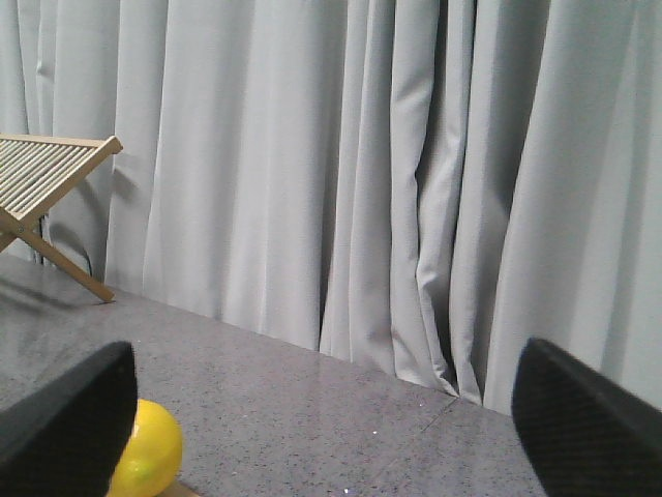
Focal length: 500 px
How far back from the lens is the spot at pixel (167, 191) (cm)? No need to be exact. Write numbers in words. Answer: eighty-three centimetres
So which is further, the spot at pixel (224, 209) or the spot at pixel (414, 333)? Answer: the spot at pixel (224, 209)
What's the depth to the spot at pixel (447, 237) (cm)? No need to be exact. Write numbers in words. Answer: fifty-seven centimetres
